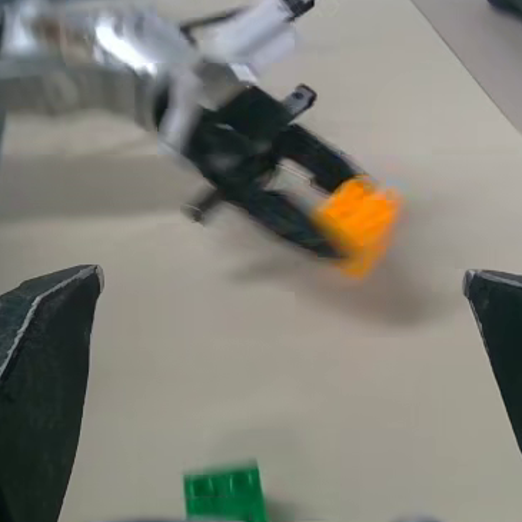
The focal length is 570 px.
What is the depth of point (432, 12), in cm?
55.2
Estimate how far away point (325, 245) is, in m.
0.293
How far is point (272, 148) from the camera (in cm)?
31.7
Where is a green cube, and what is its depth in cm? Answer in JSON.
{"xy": [223, 498], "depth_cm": 21.6}
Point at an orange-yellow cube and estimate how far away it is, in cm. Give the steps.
Location: (355, 212)
Edge pixels: (332, 194), (386, 248)
Size in pixels = √((386 − 332)² + (248 − 194)²) = 76 px
Physical size ≈ 4.0 cm
Distance from the camera = focal length × physical size ÷ size in pixels = 570 × 4.0 ÷ 76 = 30.0 cm
